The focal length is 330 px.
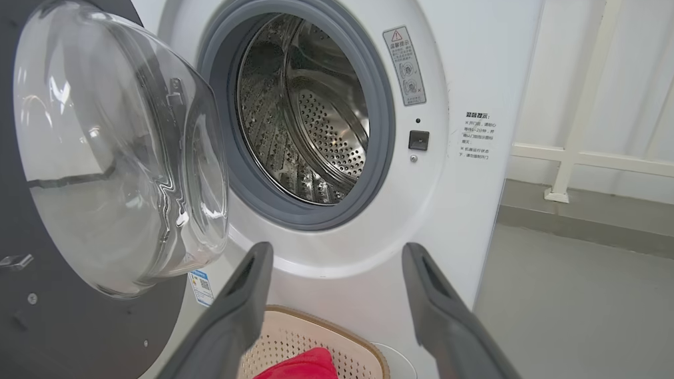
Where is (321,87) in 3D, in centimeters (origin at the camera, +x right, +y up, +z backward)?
(-4.3, 25.9, -86.5)

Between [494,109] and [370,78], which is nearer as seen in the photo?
[494,109]

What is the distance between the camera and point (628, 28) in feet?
3.476

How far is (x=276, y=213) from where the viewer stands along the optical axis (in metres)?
0.572

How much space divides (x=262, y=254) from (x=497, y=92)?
32.2 centimetres

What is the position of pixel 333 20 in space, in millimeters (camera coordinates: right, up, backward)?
(-6, 201, -410)

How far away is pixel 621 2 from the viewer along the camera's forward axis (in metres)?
1.051

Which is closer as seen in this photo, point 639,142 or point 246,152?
point 246,152

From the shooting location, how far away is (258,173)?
644mm

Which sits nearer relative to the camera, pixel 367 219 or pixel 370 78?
pixel 370 78

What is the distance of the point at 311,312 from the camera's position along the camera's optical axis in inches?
23.06

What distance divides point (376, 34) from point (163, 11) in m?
0.341

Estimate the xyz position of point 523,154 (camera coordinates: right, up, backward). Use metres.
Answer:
(0.685, 0.126, -1.238)

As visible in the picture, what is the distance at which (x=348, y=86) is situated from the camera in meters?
0.832

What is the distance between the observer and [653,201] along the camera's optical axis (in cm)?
117.6

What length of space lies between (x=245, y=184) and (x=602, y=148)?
1260 mm

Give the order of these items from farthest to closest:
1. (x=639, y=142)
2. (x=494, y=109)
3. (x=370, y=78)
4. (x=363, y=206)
(x=639, y=142), (x=363, y=206), (x=370, y=78), (x=494, y=109)

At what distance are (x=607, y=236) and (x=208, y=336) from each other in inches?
52.72

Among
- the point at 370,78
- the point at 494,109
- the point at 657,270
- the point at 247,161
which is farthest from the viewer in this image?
the point at 657,270

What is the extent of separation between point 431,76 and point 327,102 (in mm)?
522

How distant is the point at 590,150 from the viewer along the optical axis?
3.928 ft

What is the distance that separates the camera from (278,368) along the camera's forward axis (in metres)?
0.522

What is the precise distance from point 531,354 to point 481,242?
0.473 meters
